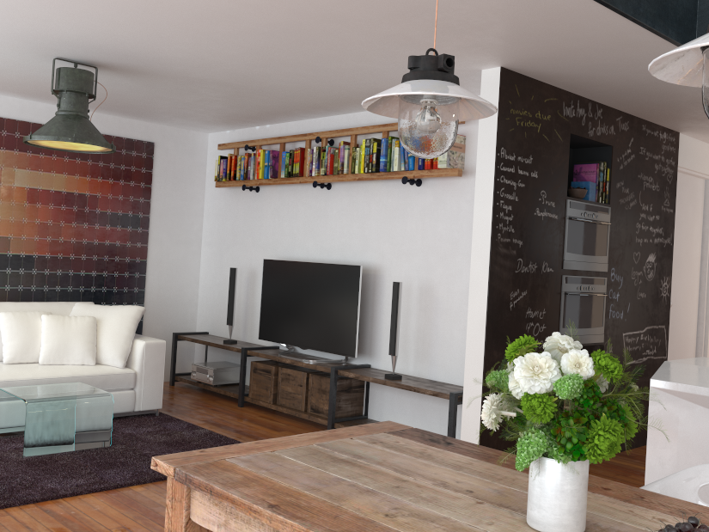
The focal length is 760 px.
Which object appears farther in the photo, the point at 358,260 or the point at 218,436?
the point at 358,260

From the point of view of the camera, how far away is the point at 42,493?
3.95 m

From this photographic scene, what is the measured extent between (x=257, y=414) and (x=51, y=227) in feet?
8.06

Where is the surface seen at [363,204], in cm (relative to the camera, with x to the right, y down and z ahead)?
(7, -49, 607)

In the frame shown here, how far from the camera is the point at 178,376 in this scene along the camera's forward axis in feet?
24.2

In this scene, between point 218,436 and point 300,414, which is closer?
point 218,436

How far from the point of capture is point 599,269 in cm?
535

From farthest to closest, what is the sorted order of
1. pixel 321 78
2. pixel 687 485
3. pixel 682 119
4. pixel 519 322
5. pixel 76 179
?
pixel 76 179, pixel 682 119, pixel 321 78, pixel 519 322, pixel 687 485

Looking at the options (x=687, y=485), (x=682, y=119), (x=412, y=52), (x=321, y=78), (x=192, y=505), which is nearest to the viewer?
(x=192, y=505)

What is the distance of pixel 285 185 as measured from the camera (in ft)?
22.3

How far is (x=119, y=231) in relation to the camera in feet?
23.4

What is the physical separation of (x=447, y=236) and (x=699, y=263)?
278 cm

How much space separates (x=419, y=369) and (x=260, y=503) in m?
3.84

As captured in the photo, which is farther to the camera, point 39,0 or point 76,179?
point 76,179

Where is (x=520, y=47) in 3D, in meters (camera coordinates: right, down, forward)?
(0.89, -1.17, 4.06)

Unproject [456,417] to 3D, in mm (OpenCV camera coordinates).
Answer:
(651, 962, 4871)

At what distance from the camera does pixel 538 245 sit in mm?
4824

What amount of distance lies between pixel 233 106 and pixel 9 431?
116 inches

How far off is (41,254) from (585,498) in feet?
19.5

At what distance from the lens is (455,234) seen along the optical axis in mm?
5375

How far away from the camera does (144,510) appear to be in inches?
151

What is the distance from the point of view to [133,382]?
18.8 ft

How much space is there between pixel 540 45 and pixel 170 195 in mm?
4494
